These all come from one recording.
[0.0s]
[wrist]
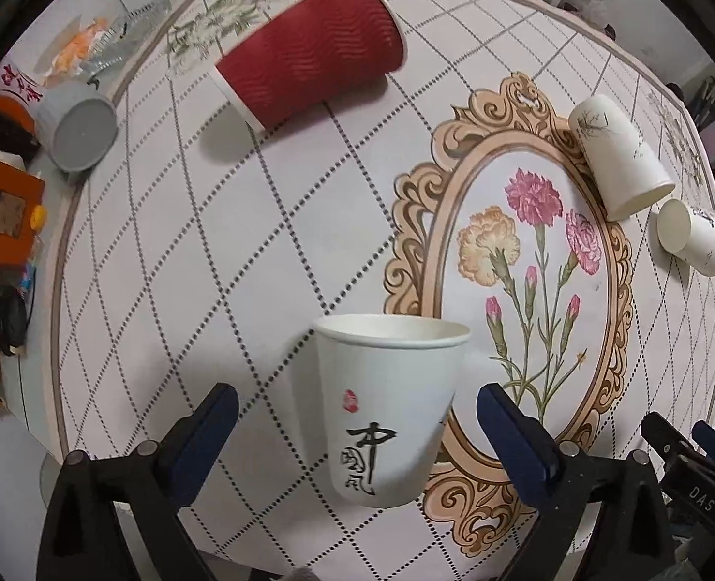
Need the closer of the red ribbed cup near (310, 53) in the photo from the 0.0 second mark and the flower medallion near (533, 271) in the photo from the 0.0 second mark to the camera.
red ribbed cup
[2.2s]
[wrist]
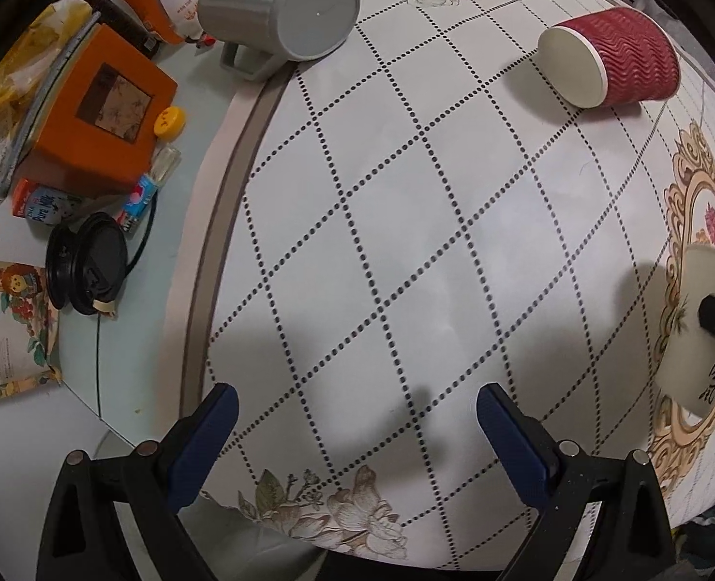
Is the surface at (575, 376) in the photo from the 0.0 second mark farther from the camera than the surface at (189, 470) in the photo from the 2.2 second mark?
yes
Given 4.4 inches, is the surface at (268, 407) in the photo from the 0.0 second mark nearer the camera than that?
no
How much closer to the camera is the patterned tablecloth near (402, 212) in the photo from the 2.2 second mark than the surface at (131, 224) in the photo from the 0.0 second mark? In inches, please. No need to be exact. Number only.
1
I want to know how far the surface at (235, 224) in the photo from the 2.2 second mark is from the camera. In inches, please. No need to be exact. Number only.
7
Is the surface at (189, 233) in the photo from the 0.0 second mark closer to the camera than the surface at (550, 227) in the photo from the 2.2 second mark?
no
